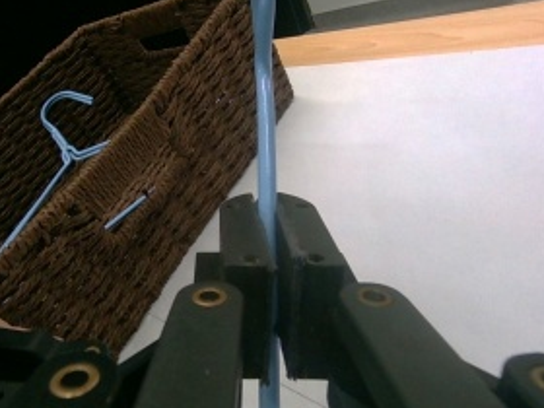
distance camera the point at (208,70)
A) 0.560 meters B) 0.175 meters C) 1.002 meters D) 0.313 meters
D)

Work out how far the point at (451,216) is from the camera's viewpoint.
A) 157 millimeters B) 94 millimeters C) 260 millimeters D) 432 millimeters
C)

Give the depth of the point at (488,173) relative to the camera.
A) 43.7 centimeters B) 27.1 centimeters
B)

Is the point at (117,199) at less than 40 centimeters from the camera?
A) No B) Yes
B)

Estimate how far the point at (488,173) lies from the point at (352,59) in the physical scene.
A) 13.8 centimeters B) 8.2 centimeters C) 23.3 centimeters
C)

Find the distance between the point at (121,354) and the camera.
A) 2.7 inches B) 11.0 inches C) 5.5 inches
B)

